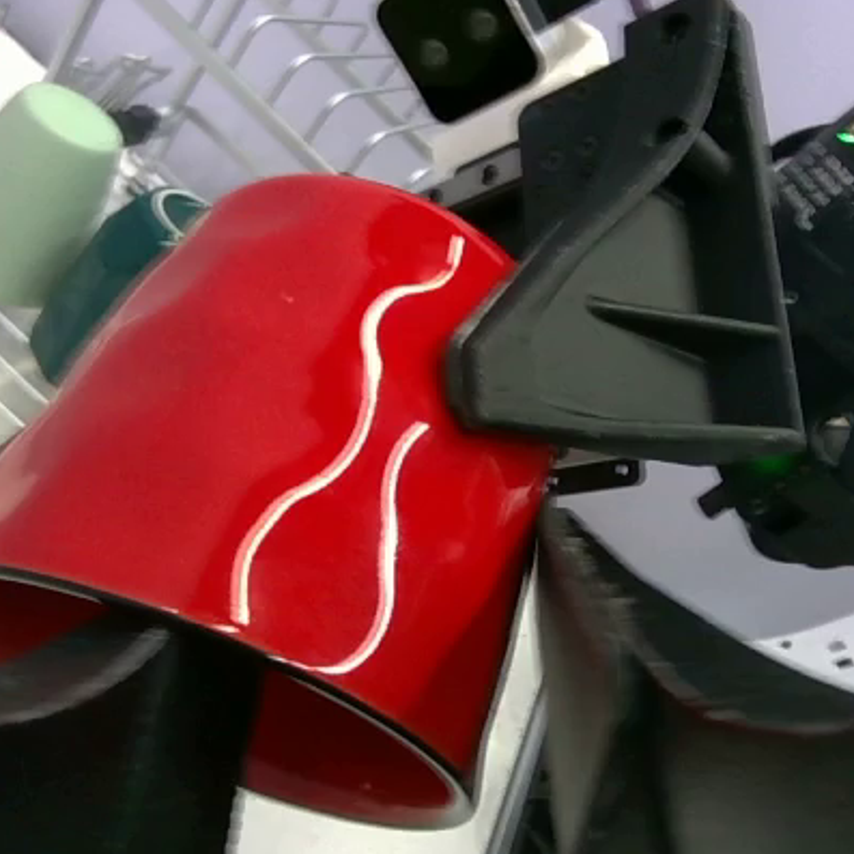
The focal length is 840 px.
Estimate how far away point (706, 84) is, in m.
0.165
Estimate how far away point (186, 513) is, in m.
0.102
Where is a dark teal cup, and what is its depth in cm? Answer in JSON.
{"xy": [104, 280], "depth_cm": 42.2}
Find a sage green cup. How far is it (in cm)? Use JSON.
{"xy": [18, 190], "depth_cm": 42.5}
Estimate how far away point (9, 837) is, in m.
0.064
